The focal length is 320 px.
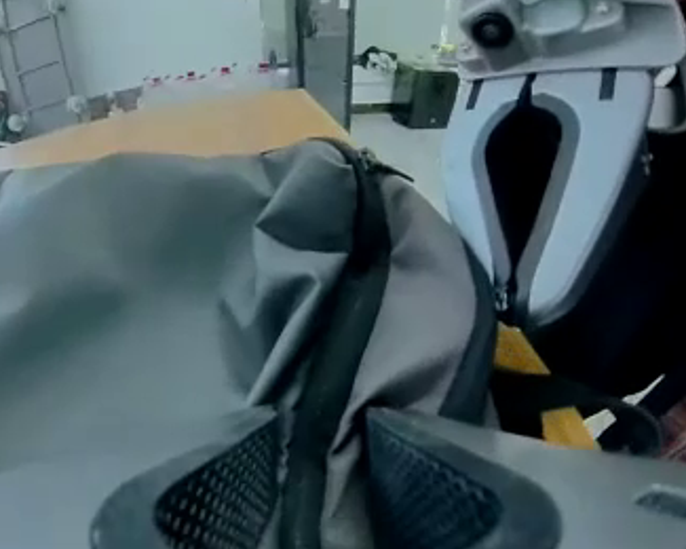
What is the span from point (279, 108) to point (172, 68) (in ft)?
7.493

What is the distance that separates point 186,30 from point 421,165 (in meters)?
2.027

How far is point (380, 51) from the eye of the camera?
2.486m

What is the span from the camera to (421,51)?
2606 millimetres

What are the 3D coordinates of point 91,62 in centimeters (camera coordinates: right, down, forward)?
(-188.3, -159.2, 168.2)

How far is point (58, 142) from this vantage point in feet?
1.430

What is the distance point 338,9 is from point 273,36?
697mm

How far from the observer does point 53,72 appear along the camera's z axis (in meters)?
1.556

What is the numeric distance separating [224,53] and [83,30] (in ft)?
3.668

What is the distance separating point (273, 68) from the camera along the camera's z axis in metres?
2.186

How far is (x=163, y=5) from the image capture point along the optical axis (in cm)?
163.6

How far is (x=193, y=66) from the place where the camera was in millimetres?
2017

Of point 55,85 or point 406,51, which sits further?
point 406,51

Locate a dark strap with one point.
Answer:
(336, 317)

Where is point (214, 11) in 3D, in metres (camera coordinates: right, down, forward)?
(-0.931, -1.951, 1.803)

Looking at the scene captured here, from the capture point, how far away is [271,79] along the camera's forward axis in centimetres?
209.9
